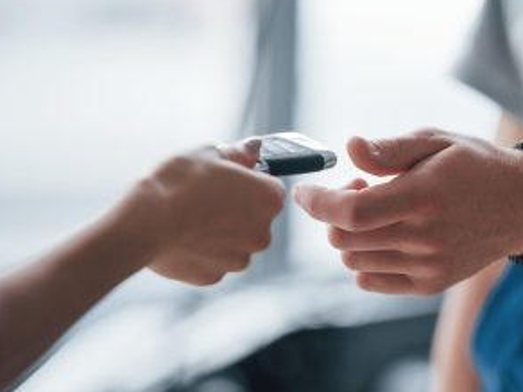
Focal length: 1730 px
sensor-to-black key fob distance ... 103.5cm
